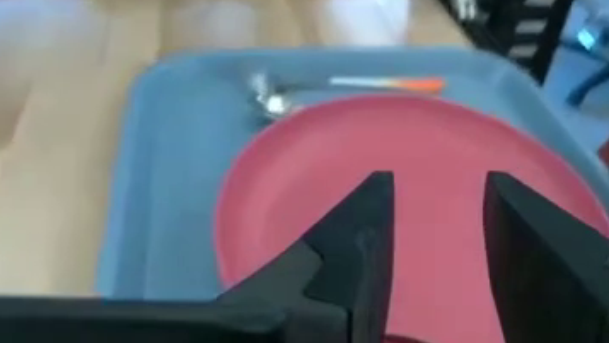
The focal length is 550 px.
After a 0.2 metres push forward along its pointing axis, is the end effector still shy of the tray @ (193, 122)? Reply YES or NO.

YES

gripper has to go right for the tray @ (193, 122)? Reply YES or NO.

NO

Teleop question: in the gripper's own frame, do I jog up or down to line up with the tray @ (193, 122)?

down

